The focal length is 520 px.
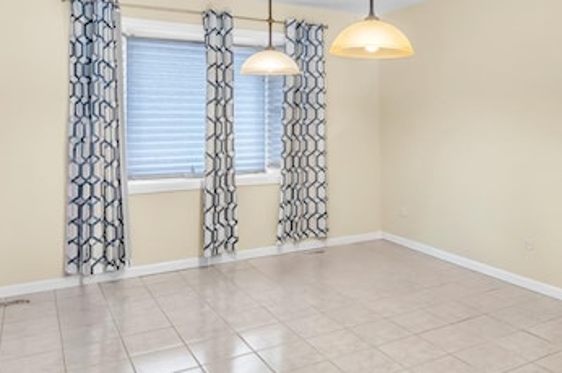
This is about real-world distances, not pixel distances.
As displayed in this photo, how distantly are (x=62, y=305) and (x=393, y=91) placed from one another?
381cm

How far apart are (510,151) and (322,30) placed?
2.47 metres

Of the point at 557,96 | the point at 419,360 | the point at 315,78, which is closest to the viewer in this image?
the point at 419,360

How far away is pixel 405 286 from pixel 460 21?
8.30 ft

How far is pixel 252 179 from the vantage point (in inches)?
217

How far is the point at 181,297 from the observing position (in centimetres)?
449

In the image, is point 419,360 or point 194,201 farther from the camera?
point 194,201

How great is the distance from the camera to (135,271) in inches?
201

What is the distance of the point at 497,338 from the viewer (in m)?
3.38

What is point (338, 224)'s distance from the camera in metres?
5.98

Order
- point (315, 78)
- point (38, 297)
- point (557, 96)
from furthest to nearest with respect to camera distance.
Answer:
point (315, 78)
point (38, 297)
point (557, 96)

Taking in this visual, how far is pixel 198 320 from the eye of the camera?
3.99 meters

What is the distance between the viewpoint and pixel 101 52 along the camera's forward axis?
467 cm

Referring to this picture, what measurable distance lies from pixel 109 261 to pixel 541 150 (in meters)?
3.83

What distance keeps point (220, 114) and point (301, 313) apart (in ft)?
7.06

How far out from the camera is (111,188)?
4835mm

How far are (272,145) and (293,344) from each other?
270cm

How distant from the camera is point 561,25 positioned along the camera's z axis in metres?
3.65

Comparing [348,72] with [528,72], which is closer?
[528,72]

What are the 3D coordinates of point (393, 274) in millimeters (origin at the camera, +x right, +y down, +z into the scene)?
(1062, 811, 4810)

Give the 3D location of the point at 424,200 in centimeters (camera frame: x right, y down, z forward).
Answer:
(154, 15, 540)

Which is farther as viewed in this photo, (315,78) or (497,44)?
(315,78)

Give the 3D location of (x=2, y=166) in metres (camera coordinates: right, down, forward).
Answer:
(-2.24, -0.20, 4.61)
